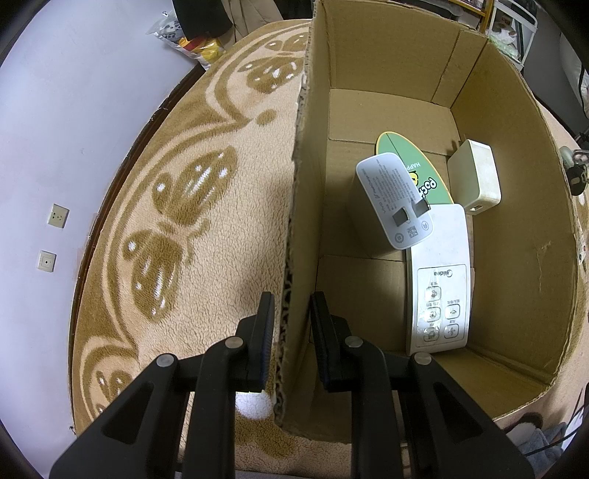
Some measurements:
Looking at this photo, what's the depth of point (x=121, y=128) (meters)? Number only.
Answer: 0.693
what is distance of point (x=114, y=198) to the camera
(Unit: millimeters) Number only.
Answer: 798
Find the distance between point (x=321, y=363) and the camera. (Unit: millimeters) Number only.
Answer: 72
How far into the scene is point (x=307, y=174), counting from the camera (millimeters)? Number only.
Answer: 83
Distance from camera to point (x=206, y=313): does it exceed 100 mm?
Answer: yes
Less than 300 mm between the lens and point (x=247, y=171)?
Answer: yes
